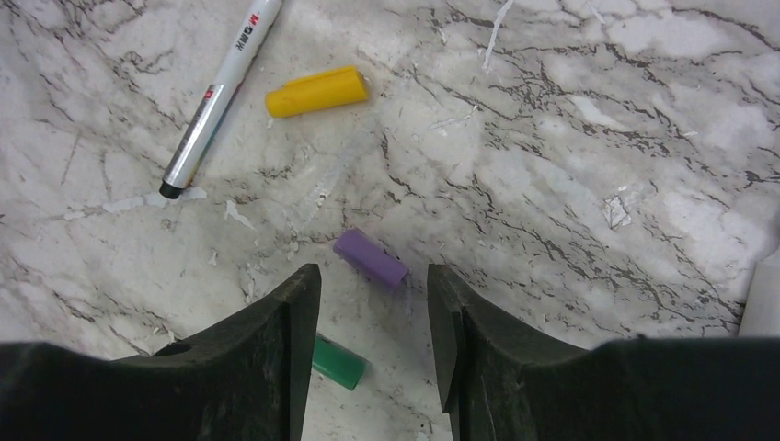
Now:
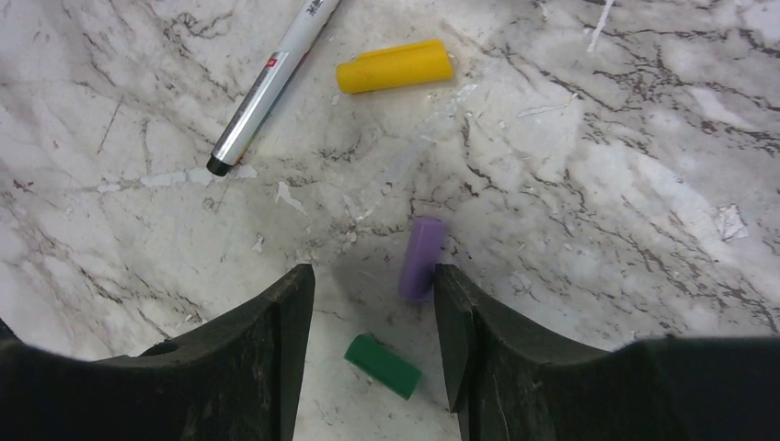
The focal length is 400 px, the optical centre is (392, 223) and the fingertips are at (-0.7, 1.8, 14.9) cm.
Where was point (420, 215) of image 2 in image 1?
[352, 223]
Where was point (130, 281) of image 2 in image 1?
[100, 300]
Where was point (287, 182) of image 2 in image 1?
[234, 200]
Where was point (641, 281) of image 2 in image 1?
[546, 269]
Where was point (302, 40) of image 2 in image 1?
[234, 73]
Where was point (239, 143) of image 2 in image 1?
[187, 168]
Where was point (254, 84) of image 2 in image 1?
[195, 114]
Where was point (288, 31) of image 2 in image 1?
[221, 65]
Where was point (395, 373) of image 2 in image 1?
[342, 367]
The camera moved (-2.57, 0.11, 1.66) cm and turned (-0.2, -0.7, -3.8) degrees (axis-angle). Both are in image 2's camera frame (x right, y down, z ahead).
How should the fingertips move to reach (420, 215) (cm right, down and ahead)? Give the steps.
Match in image 1: (352, 223)
Lens distortion: small
Corrected for the turn = (352, 223) rotated by (0.2, 0.7, 3.8) degrees = (357, 219)
Disparity in x = 357 - 420 = -63 px
Pixels from centre = 357 - 392 = -35 px
Depth = (focal length * move right - pixels from centre * move ahead) / disparity = (400 * (-2.57) - (-35) * 1.66) / (-63) = (-1028 - (-58.1)) / (-63) = -969.9 / (-63) = 15.4 cm
Right of the camera = (x - centre x) * depth / focal length = (420 - 392) * 15.4 / 400 = 1.1 cm
Down from the camera = (y - centre y) * depth / focal length = (215 - 223) * 15.4 / 400 = -0.3 cm
From the fingertips = (right, down, depth) - fingertips = (1.1, -0.3, 15.4) - (-0.7, 1.8, 14.9) = (1.8, -2.1, 0.5) cm
Between the fingers? no
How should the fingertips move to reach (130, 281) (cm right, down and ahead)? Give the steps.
Match in image 1: (100, 300)
Lens distortion: small
Corrected for the turn = (100, 300) rotated by (0.2, 0.7, 3.8) degrees = (103, 279)
Disparity in x = 103 - 130 = -27 px
Pixels from centre = 103 - 392 = -289 px
Depth = (focal length * move right - pixels from centre * move ahead) / disparity = (400 * (-2.57) - (-289) * 1.66) / (-27) = (-1028 - (-479.74)) / (-27) = -548.26 / (-27) = 20.3 cm
Right of the camera: about -13.5 cm
Down from the camera: about 3.0 cm
From the fingertips = (right, down, depth) - fingertips = (-13.5, 3.0, 20.3) - (-0.7, 1.8, 14.9) = (-12.8, 1.2, 5.4) cm
Between the fingers? no
